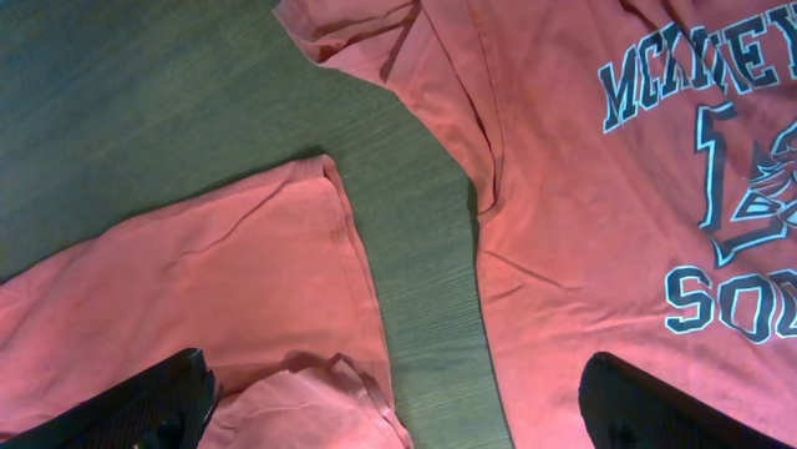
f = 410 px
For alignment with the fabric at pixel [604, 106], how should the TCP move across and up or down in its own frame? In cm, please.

right 13.7 cm and up 3.1 cm

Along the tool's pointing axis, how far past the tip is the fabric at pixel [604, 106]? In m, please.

0.203 m

